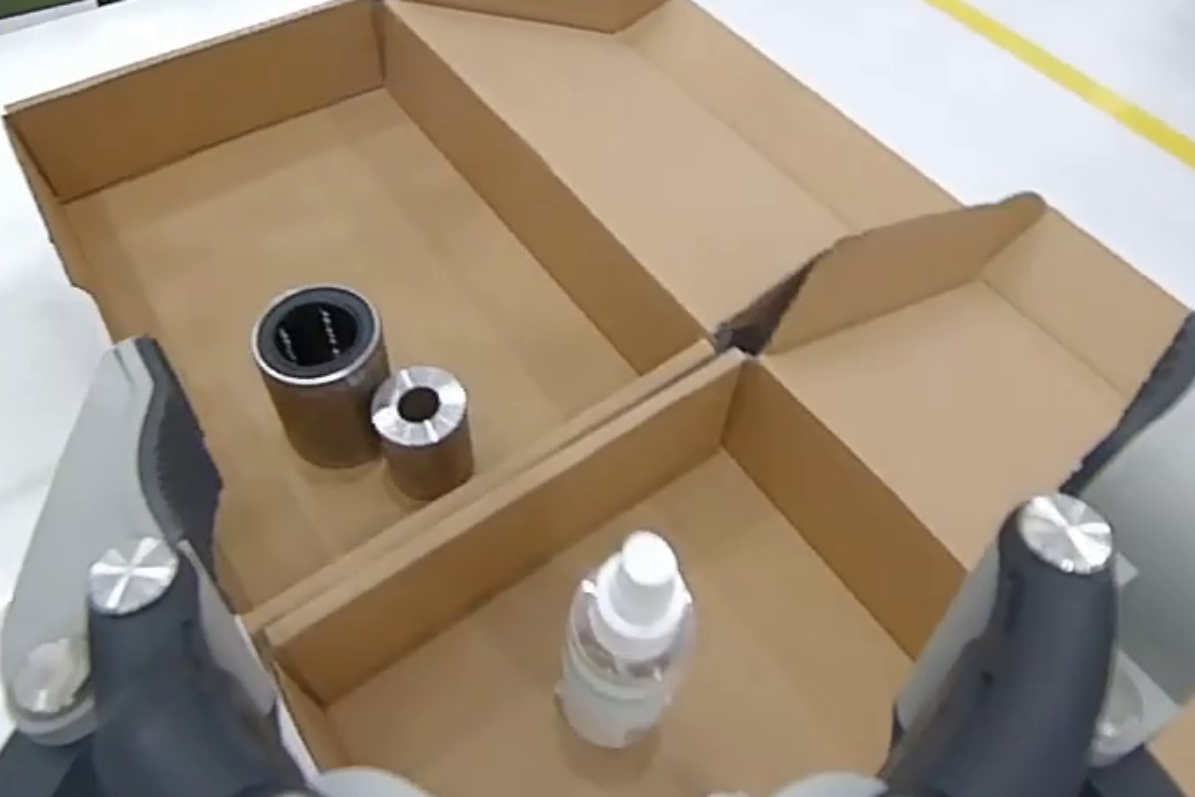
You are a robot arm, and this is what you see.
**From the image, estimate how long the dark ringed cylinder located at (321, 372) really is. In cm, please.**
8.1

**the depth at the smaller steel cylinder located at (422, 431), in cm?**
33.7

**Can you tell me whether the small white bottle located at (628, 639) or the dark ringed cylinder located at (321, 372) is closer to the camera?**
small white bottle

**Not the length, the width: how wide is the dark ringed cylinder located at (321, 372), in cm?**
4.6

